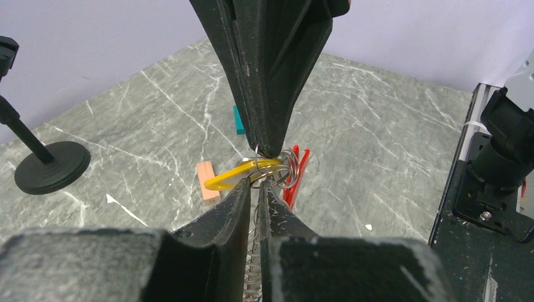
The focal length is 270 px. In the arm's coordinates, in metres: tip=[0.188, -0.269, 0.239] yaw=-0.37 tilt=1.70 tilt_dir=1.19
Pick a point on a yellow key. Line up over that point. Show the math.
Yellow key: at (242, 174)
Going straight down, the gripper lands at: (255, 184)
Gap right in the image ~ -0.005 m
Gap up in the image ~ 0.000 m
Image right, in the arm's axes = (cos(yaw), sin(yaw)) = (cos(-0.37), sin(-0.37)) = (0.932, -0.362)
Image up, in the arm's axes = (-sin(yaw), cos(yaw)) = (0.362, 0.932)
Move = gap right * image right + gap up * image up = -0.005 * (0.932, -0.362) + 0.000 * (0.362, 0.932) = (-0.005, 0.002) m
Target = tip + move = (0.188, -0.269) + (-0.005, 0.002) = (0.183, -0.267) m
Distance to move = sqrt((-0.005)**2 + 0.002**2) = 0.005 m
Lined up to begin with (within 0.02 m)? 0.005 < 0.02, so yes
